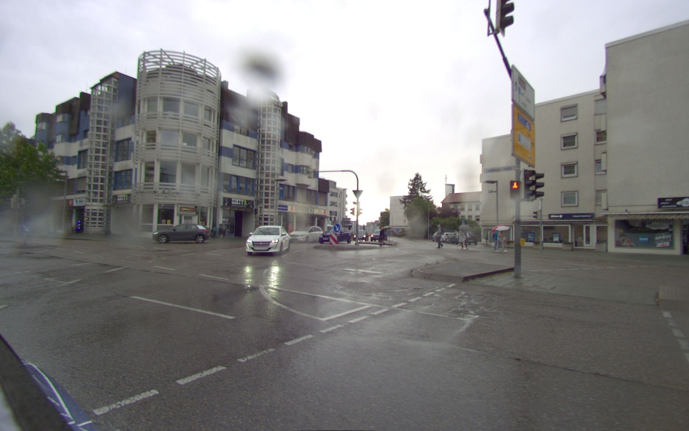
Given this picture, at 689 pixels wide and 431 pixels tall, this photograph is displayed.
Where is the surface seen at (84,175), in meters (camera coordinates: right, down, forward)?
(-31.99, -4.74, 45.04)

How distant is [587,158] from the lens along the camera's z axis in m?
33.7

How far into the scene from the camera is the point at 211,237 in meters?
28.2

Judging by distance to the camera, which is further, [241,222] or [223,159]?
[241,222]

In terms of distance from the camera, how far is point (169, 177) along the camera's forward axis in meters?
38.6

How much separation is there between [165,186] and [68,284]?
90.5 feet

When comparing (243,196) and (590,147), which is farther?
(243,196)

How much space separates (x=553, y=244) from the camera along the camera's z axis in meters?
35.4

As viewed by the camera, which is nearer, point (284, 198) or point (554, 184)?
point (554, 184)

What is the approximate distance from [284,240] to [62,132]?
45869mm

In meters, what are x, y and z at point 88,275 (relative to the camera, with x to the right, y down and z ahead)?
(-7.39, 1.75, 10.57)

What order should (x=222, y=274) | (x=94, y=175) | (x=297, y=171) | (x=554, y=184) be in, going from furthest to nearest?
1. (x=297, y=171)
2. (x=94, y=175)
3. (x=554, y=184)
4. (x=222, y=274)

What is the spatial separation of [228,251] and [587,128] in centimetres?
3403

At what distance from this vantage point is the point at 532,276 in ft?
36.0

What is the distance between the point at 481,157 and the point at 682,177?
29463 millimetres

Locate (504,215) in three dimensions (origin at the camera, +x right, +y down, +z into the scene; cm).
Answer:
(2218, 16, 4816)

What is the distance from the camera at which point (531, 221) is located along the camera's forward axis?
122ft

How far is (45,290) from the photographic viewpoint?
8033 millimetres

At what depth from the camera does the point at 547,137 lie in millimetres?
36326

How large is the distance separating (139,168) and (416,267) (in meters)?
30.9

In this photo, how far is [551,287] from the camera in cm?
898

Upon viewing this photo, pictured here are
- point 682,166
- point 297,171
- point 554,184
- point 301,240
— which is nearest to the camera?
point 682,166

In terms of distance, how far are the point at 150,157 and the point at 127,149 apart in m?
7.90
